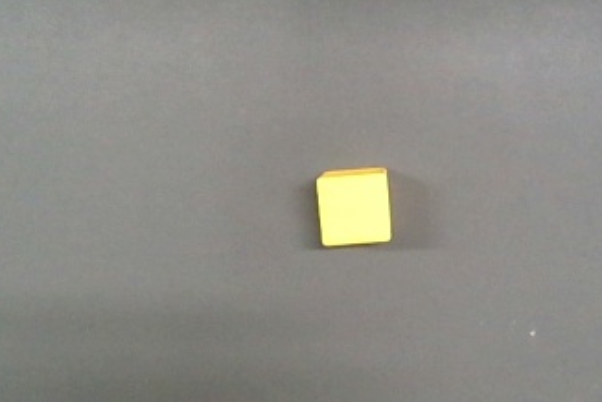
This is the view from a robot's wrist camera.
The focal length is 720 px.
the small yellow block grip opening: 5.1 cm.
range to the small yellow block: 51.1 cm.
